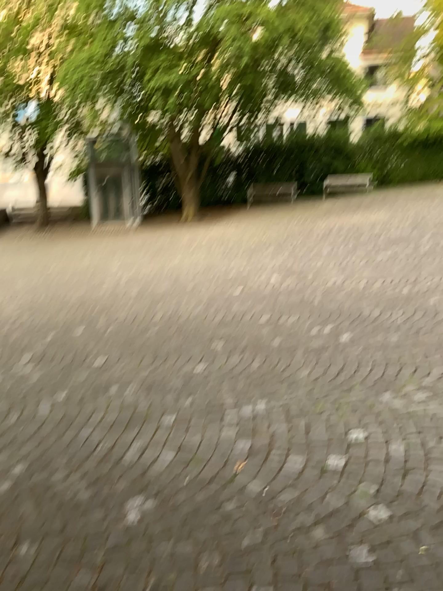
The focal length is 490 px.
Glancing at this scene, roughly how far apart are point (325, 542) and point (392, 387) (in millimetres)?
1585

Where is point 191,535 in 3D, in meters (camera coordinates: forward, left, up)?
(2.28, 0.14, -1.12)

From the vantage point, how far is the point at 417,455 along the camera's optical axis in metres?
2.68

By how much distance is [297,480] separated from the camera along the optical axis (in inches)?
101

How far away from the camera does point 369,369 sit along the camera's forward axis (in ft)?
12.6

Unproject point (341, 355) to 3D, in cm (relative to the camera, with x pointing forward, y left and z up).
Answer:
(418, -101, -52)

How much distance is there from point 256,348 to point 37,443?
208 cm

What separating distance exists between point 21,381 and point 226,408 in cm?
199

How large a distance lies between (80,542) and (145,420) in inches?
43.4

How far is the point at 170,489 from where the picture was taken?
261 centimetres

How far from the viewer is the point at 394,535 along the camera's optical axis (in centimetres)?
215

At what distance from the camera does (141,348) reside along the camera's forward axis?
484 cm

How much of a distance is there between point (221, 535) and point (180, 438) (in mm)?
883

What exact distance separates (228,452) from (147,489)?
1.70 ft

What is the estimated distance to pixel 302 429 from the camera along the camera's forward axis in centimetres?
304

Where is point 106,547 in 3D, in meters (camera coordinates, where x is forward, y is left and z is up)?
(2.26, 0.53, -1.16)

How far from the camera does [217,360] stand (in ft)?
14.3

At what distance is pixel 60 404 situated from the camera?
3730 mm
